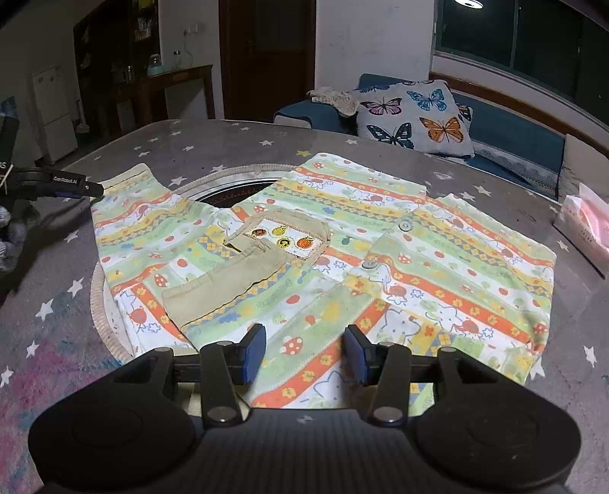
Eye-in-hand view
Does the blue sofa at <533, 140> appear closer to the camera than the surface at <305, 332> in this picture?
no
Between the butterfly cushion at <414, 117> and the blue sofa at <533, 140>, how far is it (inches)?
31.9
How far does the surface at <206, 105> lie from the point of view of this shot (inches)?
85.5
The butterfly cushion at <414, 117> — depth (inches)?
47.1
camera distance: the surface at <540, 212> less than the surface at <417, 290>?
no
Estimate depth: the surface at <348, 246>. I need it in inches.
9.6
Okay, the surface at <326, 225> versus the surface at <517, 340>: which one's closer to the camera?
surface at <517, 340>
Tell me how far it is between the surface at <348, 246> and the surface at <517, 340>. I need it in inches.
6.4
